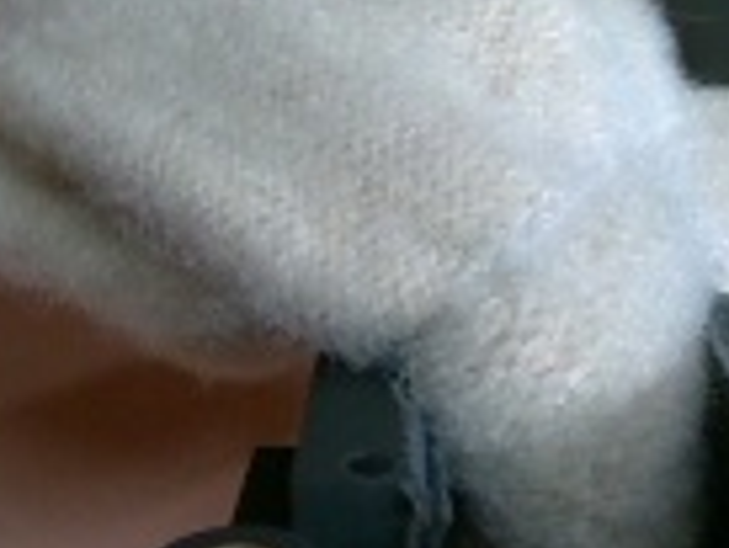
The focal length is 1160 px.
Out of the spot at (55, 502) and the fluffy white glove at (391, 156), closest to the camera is the fluffy white glove at (391, 156).
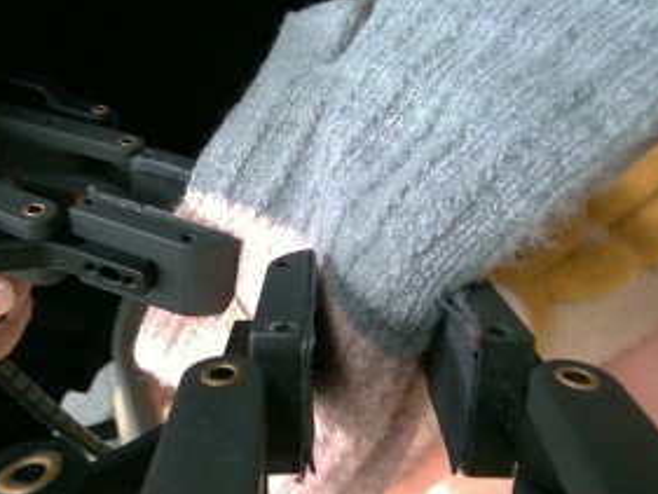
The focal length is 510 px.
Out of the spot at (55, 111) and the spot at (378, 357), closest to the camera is the spot at (378, 357).
